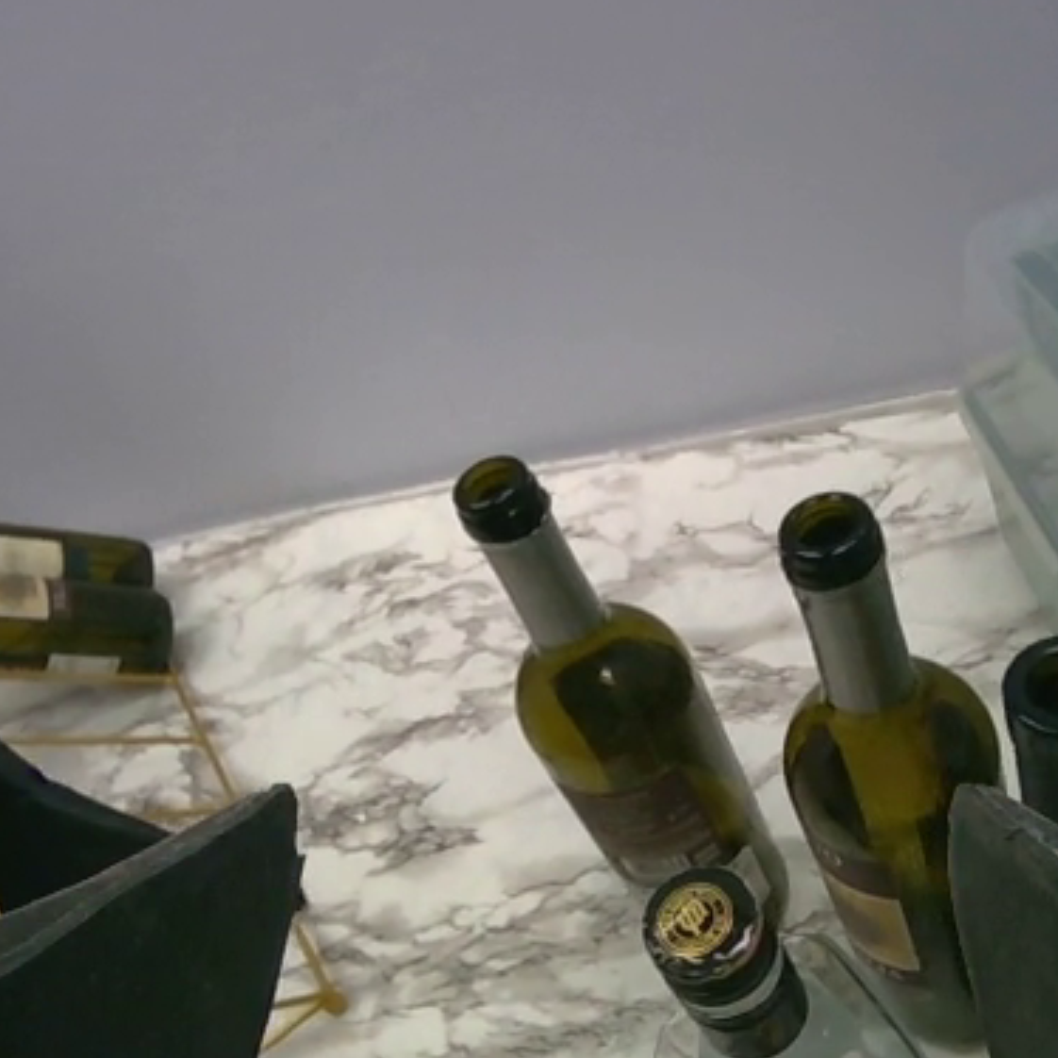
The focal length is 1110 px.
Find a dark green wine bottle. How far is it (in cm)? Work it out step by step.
Pixel: (612, 702)
Endpoints: (527, 740), (689, 659)
Apparent size = sqrt((689 - 527)^2 + (740 - 659)^2) = 181 px
Actual size ≈ 7.1 cm
Depth = focal length * actual size / apparent size = 1110 * 7.1 / 181 = 43.5 cm
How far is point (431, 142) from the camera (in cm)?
69.1
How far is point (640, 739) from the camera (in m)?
0.422
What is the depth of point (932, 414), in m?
0.766
